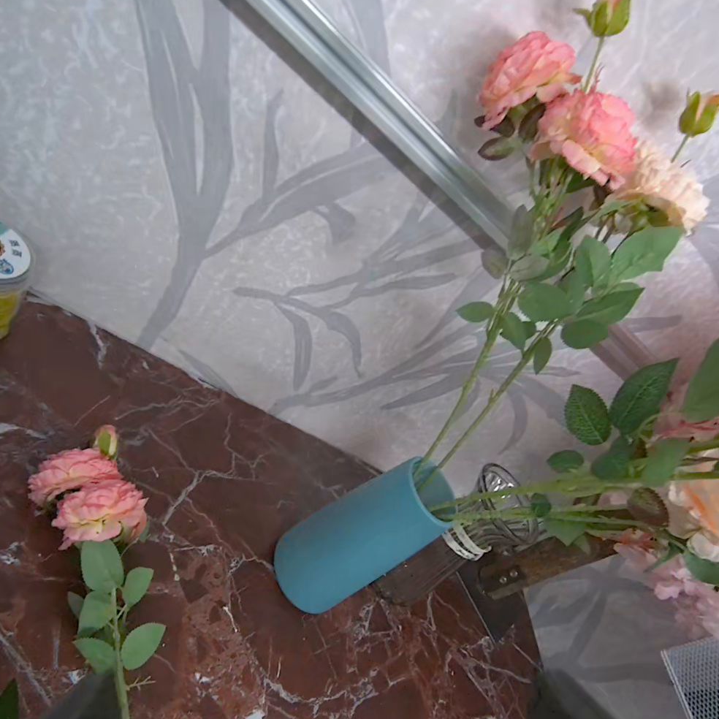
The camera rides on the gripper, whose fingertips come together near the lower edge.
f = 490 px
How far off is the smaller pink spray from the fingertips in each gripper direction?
right 192 mm, then up 103 mm, then forward 341 mm

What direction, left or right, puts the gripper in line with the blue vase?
right

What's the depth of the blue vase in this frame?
roughly 494 mm

